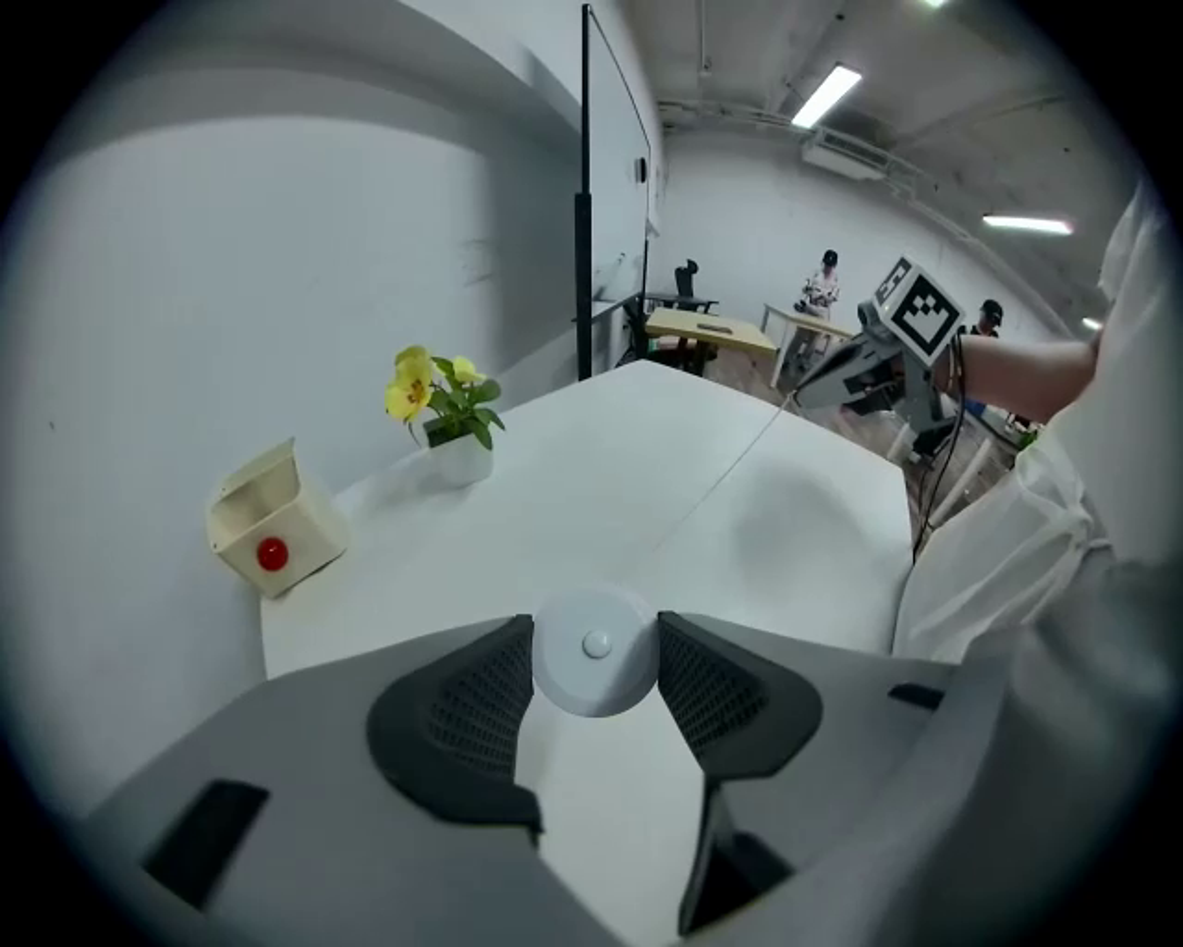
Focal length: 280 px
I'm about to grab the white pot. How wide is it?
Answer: 2.4 inches
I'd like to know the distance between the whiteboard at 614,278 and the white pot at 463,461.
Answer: 26.7 inches
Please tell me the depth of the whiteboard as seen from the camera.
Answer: 26.2 inches
